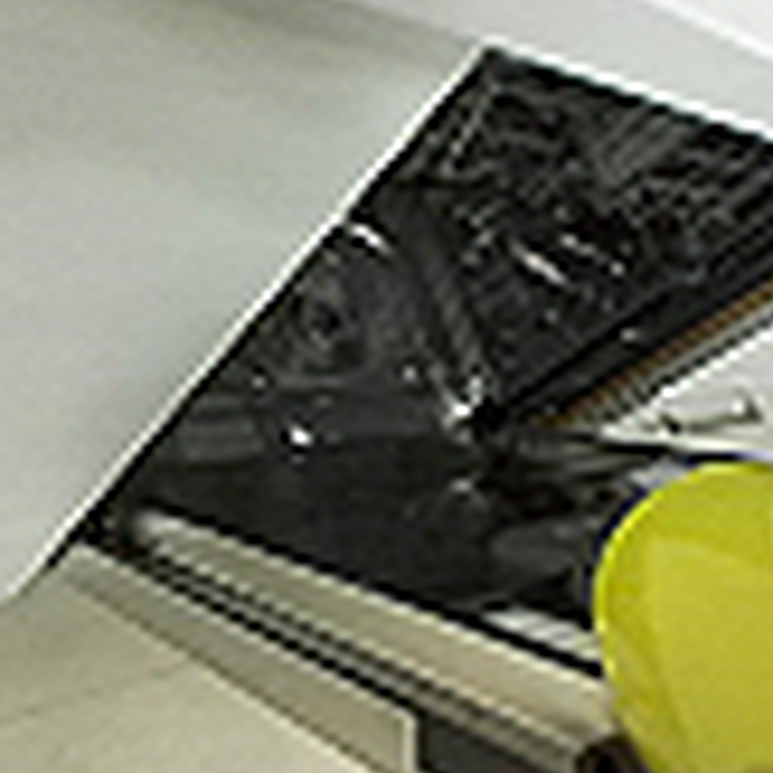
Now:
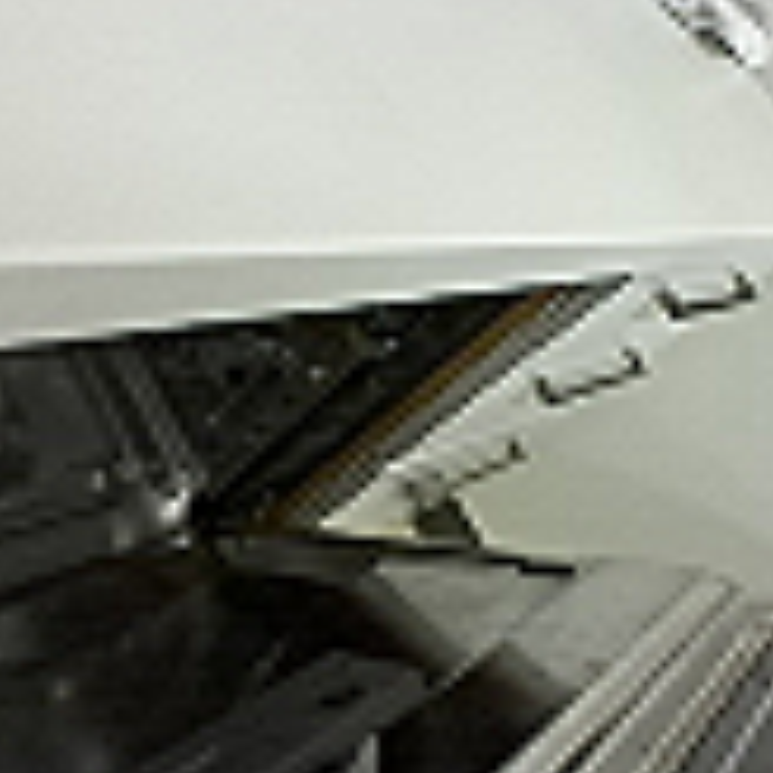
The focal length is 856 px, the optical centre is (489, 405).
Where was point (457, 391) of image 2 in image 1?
[743, 325]
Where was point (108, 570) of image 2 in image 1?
[415, 445]
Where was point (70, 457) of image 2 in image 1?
[391, 352]
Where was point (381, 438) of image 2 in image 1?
[664, 362]
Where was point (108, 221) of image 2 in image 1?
out of view
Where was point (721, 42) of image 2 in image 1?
out of view
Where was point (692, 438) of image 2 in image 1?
out of view
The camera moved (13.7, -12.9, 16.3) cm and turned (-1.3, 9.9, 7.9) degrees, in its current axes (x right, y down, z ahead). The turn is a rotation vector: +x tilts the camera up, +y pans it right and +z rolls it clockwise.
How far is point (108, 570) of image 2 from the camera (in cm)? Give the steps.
In image 1: (415, 445)
Lens distortion: small
Without the rotation = (415, 445) rotated by (1.3, -9.9, -7.9) degrees = (268, 447)
Parallax in x = 268 - 108 = 160 px
Pixels from centre = 268 - 489 = -221 px
Depth = (focal length * move right - pixels from centre * move ahead) / parallax = (856 * 13.7 - (-221) * 16.3) / 160 = (11727.2 - (-3602.3)) / 160 = 15329.5 / 160 = 95.8 cm
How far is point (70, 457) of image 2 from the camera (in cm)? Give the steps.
In image 1: (391, 352)
Lens distortion: small
Without the rotation = (391, 352) rotated by (1.3, -9.9, -7.9) degrees = (229, 355)
Parallax in x = 229 - 70 = 159 px
Pixels from centre = 229 - 489 = -260 px
Depth = (focal length * move right - pixels from centre * move ahead) / parallax = (856 * 13.7 - (-260) * 16.3) / 159 = (11727.2 - (-4238)) / 159 = 15965.2 / 159 = 100.4 cm
